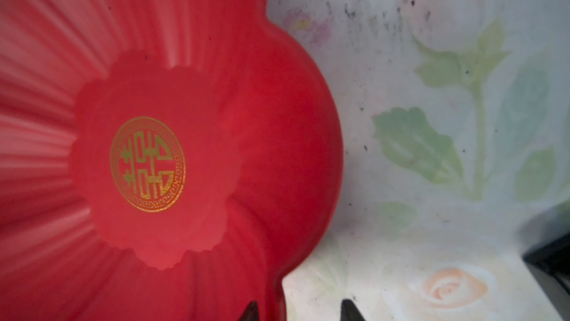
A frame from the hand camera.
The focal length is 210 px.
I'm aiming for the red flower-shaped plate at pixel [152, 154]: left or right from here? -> left
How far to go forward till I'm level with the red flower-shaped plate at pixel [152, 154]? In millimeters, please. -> 65mm
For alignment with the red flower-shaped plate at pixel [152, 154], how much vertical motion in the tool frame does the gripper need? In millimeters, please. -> up 44mm
